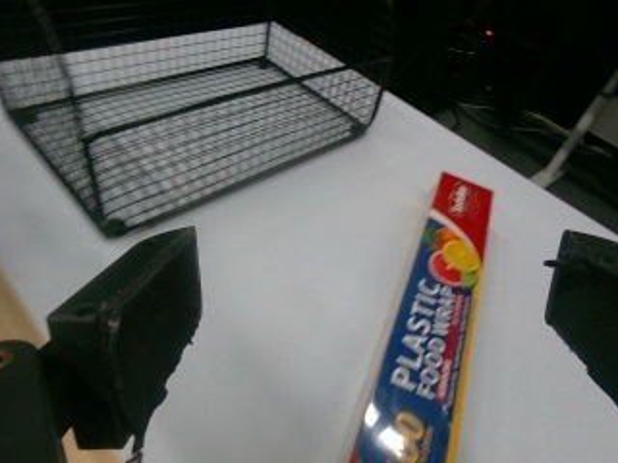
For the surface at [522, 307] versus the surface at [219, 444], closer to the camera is the surface at [219, 444].
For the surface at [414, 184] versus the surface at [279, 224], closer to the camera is the surface at [279, 224].
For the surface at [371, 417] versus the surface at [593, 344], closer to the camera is the surface at [593, 344].
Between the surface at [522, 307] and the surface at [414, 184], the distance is 0.171 m.
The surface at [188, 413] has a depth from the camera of 0.260 m.
